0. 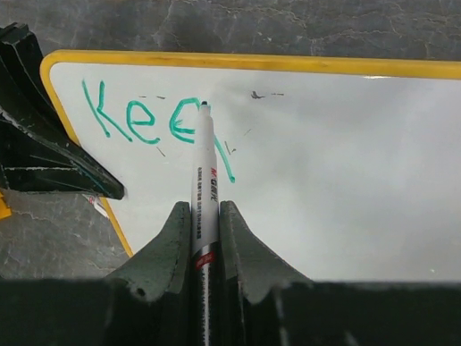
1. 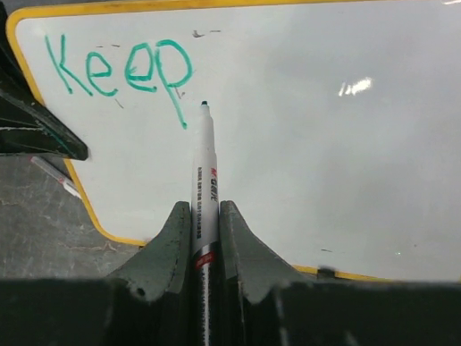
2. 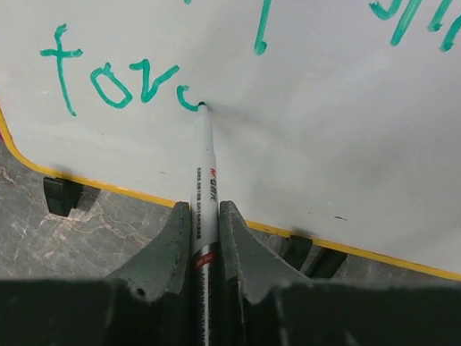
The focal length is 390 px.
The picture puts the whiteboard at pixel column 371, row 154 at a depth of 18 centimeters.
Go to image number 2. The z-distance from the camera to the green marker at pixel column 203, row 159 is 15 centimeters.
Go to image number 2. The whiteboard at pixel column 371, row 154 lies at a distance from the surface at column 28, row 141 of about 19 centimeters.
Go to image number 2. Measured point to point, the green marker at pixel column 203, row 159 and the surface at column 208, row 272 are 5 centimeters apart.
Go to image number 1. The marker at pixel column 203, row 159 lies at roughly 15 centimeters from the camera.
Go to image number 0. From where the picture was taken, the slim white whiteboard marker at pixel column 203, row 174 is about 14 centimeters away.
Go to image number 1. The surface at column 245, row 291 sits 7 centimeters from the camera.
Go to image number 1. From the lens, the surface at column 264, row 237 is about 30 centimeters away.
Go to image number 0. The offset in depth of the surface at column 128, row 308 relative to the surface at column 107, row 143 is -20 centimeters.
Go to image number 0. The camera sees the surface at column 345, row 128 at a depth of 18 centimeters.
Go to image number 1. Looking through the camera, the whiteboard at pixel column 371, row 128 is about 22 centimeters away.
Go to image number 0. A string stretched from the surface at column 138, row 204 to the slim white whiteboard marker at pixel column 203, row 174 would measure 15 centimeters.
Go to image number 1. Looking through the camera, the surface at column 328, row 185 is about 25 centimeters away.
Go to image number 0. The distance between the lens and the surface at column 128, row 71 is 20 centimeters.
